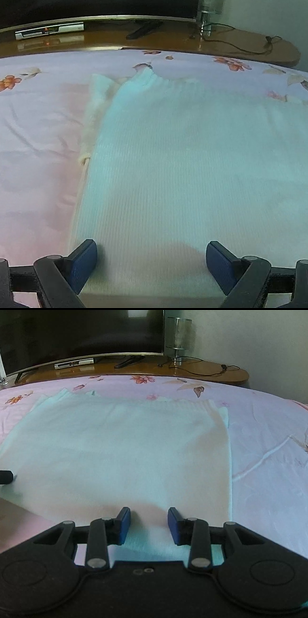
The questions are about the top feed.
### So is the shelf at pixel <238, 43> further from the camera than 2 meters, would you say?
no

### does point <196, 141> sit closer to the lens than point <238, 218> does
no

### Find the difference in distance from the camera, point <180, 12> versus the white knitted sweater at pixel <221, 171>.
approximately 0.569 meters

